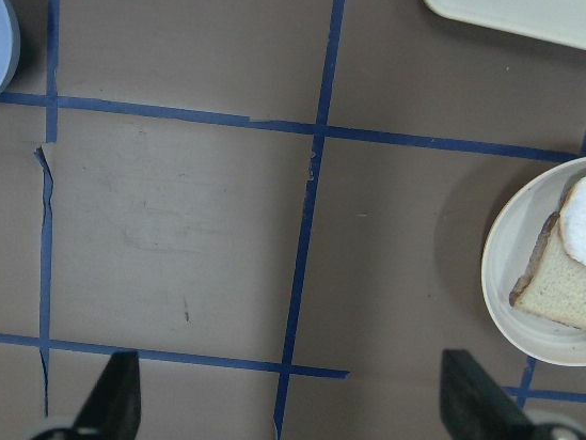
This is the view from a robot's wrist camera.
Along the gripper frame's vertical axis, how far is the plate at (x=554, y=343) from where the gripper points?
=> 5.0 in down
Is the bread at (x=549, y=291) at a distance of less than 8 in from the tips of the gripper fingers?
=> No
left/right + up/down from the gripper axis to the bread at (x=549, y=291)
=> 10.3 in right / 2.8 in down
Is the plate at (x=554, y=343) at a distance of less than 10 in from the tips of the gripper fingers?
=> No
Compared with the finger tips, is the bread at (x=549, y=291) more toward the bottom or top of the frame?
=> Top
